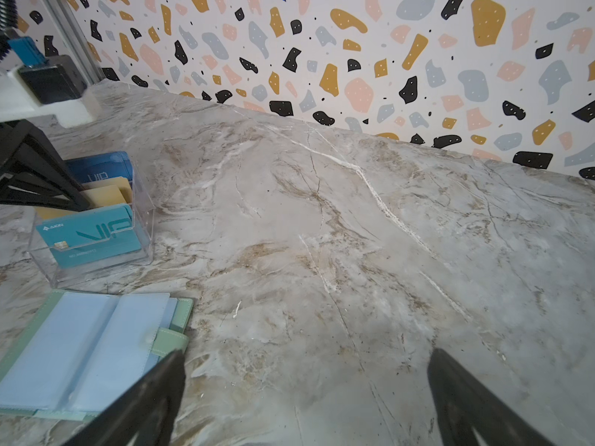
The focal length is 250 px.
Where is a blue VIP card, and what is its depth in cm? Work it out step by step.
Position in the image: (93, 234)
Edges: (82, 212), (94, 260)
Apparent size = sqrt((94 - 82)**2 + (260 - 212)**2) = 49 px
Real size ~ 5.7 cm
Depth = focal length * real size / apparent size = 250 * 5.7 / 49 = 29.1 cm
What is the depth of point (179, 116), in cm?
53.3
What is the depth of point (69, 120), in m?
0.223
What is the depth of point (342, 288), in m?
0.292
